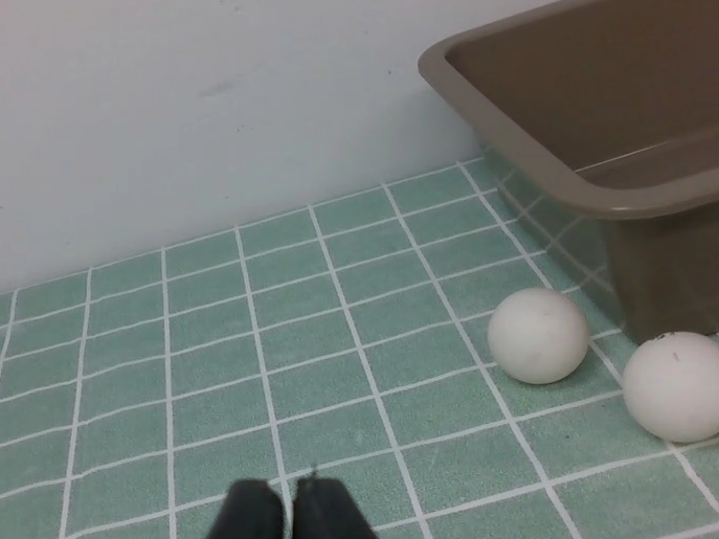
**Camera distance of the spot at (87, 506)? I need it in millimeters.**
390

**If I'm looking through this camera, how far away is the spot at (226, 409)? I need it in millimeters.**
431

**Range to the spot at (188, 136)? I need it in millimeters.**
566

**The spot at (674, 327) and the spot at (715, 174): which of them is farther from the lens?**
spot at (674, 327)

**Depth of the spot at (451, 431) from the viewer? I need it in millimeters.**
389

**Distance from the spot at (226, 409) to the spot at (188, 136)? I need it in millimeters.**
203

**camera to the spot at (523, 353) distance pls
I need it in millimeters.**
389

